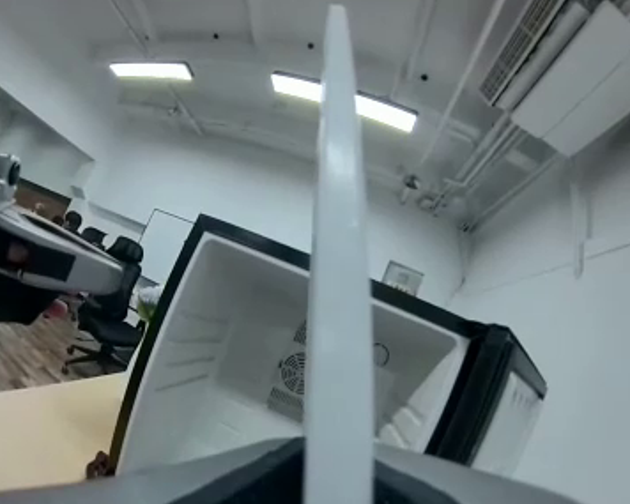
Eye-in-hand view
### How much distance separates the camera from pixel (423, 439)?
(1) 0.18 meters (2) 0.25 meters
(2) 0.25 meters

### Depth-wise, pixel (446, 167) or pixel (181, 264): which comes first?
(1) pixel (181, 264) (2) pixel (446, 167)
(1) pixel (181, 264)

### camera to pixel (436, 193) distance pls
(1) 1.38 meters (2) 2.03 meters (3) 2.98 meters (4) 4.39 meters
(3) 2.98 meters

